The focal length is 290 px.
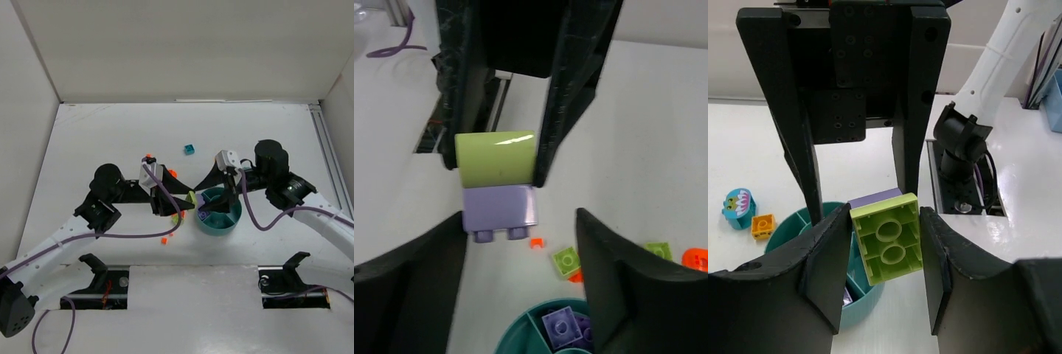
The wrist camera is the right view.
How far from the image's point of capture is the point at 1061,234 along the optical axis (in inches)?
19.11

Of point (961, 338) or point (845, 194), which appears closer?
point (961, 338)

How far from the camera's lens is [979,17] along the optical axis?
2.149ft

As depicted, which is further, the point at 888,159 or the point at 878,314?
the point at 888,159

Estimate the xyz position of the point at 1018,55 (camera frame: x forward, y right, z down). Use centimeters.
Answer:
(40.2, 19.0, -17.2)

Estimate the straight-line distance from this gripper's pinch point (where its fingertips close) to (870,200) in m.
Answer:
0.012

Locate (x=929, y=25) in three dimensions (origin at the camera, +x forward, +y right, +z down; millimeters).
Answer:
(144, 22, -76)

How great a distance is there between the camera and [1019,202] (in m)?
0.533

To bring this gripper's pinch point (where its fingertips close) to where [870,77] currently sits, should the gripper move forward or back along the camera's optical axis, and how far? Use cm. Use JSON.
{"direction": "forward", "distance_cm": 2.5}

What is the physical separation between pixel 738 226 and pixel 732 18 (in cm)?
48.4

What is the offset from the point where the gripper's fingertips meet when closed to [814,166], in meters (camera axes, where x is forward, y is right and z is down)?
(0.022, -0.041, -0.025)

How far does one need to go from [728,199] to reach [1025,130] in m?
0.656

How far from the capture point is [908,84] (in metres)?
0.159

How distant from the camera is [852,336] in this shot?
367mm

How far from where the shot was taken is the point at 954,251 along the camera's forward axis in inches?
3.35

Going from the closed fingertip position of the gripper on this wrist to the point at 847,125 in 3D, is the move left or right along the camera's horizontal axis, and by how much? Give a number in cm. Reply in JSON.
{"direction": "left", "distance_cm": 2.6}

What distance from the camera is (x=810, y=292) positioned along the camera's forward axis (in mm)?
78

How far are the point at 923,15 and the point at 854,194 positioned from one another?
0.412 meters

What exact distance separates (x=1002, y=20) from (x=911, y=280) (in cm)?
39.1

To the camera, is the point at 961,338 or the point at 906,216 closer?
the point at 961,338

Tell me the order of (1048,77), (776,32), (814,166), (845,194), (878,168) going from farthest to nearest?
(1048,77) > (878,168) > (845,194) > (814,166) > (776,32)

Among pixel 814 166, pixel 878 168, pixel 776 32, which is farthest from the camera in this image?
pixel 878 168

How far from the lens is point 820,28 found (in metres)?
0.152

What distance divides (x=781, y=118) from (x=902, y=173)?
0.249 feet

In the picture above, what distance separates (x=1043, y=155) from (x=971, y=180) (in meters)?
0.205

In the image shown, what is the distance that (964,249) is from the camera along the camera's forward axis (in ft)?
0.283

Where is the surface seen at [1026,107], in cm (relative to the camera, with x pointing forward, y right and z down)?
(76.3, 38.1, -18.8)
